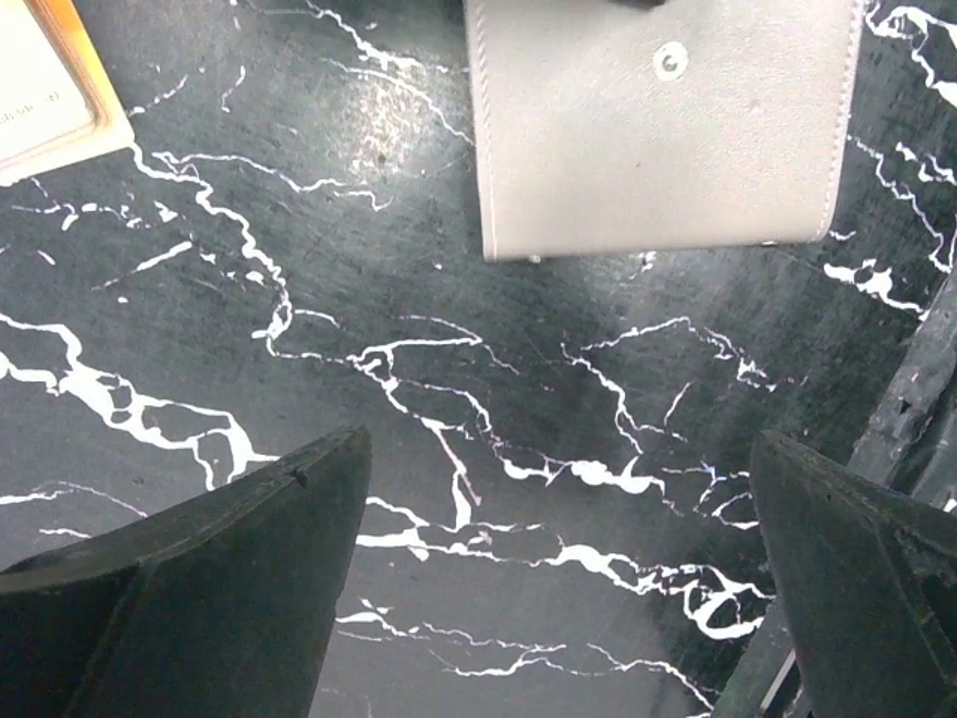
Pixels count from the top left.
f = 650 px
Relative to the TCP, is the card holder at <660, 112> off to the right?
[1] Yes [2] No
1
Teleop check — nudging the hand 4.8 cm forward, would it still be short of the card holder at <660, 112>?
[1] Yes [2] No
1
